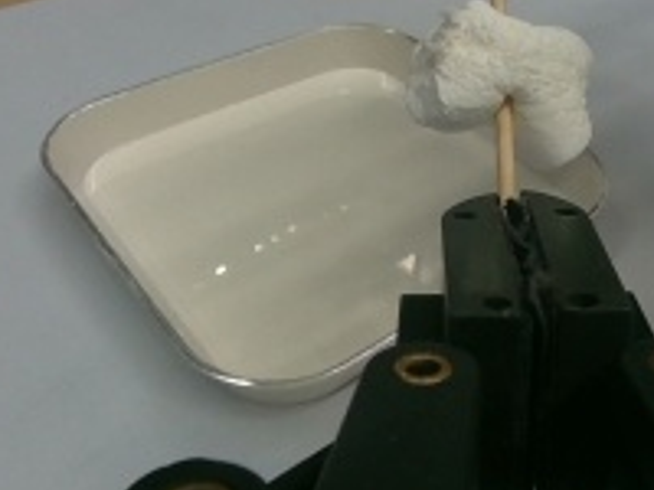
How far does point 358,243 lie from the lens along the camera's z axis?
23.4 cm

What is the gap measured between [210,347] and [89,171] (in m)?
0.09

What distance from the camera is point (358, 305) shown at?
0.704ft

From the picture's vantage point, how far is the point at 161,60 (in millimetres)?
322

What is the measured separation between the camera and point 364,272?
224 millimetres

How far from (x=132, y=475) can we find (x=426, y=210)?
0.12 meters

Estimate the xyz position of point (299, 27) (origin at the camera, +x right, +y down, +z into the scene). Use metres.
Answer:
(-0.012, -0.104, 0.343)

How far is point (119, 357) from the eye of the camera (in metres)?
0.21

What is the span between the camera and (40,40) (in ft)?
1.10

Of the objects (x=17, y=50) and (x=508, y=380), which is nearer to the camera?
(x=508, y=380)

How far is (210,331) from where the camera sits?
0.21 m

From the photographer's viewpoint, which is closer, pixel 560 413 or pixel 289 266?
pixel 560 413

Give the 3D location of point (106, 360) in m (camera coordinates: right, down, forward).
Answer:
(-0.059, 0.032, 0.207)

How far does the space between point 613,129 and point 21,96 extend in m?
0.24

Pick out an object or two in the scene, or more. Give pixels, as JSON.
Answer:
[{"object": "wooden skewer", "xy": [501, 158]}]

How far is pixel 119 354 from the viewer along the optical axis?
0.21 metres

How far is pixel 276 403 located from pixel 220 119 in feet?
0.45

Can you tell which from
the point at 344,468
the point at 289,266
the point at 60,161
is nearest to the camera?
the point at 344,468
